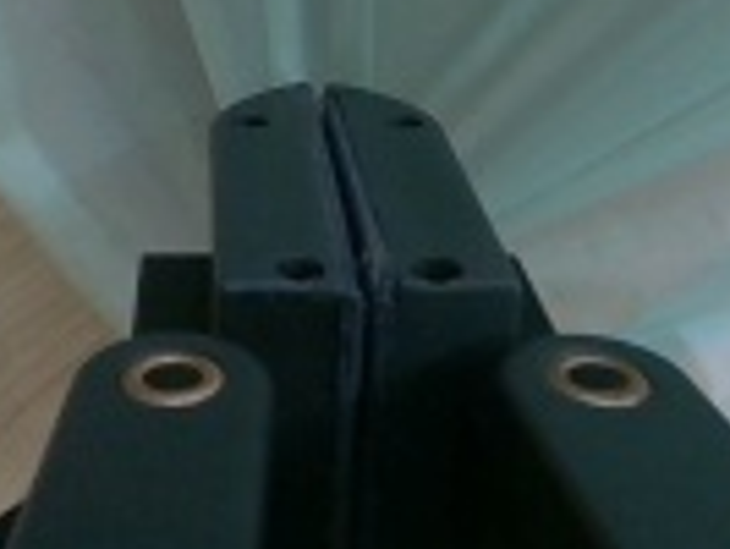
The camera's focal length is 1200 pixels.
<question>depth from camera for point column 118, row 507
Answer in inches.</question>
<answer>Looking through the camera, point column 118, row 507 is about 2.5 in away.</answer>
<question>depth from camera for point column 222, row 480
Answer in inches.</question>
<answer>Looking through the camera, point column 222, row 480 is about 2.6 in away.</answer>
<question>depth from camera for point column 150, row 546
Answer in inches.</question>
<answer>Looking through the camera, point column 150, row 546 is about 2.4 in away.</answer>
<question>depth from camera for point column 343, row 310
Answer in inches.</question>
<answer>Looking through the camera, point column 343, row 310 is about 3.2 in away.</answer>
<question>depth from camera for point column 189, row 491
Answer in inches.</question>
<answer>Looking through the camera, point column 189, row 491 is about 2.6 in away.</answer>
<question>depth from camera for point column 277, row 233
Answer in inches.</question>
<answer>Looking through the camera, point column 277, row 233 is about 3.5 in away.</answer>
